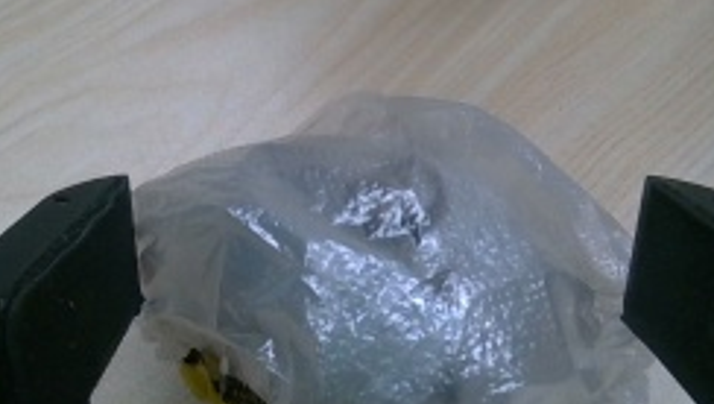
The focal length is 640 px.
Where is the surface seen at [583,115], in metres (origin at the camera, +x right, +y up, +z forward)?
(0.056, 0.022, 0.159)

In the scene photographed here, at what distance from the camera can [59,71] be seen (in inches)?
6.11

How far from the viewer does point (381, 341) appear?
84 mm

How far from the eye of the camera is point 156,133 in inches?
5.91

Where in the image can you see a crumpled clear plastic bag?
(399,314)

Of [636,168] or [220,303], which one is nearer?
[220,303]

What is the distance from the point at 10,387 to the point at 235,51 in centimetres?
11.5

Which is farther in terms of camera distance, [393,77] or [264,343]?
[393,77]

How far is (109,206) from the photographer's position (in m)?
0.082

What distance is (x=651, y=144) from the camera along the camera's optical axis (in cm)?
15.7

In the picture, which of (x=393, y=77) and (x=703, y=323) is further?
(x=393, y=77)

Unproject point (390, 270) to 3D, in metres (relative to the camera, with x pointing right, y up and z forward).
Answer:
(0.004, -0.009, 0.082)

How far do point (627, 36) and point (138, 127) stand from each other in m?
0.129

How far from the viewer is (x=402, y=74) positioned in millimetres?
160

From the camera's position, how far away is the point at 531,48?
166mm

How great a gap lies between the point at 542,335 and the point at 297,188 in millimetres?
40

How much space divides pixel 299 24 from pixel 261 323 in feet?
0.353

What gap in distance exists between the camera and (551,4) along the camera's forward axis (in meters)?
0.172
